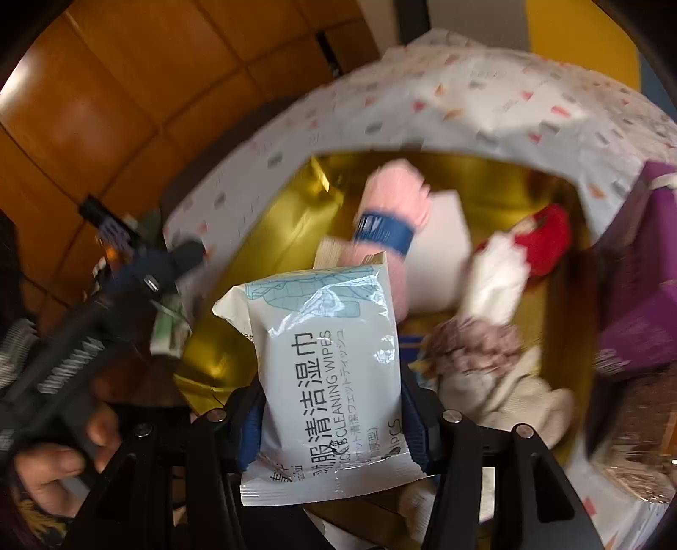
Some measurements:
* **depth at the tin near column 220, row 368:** 22.7 cm
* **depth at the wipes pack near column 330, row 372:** 8.8 cm
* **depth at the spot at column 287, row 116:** 51.7 cm
